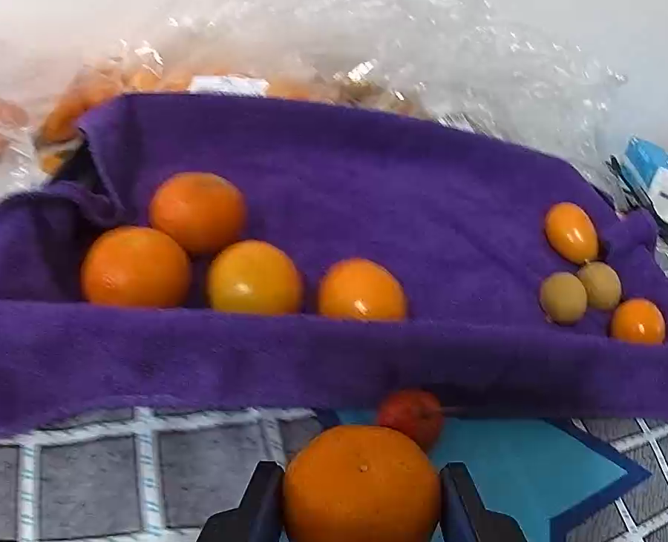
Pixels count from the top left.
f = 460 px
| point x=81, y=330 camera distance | 11.7 centimeters. |
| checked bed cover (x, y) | x=72, y=512 |
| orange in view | Yes. |
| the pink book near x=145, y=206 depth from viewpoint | No pink book in this image. |
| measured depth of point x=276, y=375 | 13.6 centimeters. |
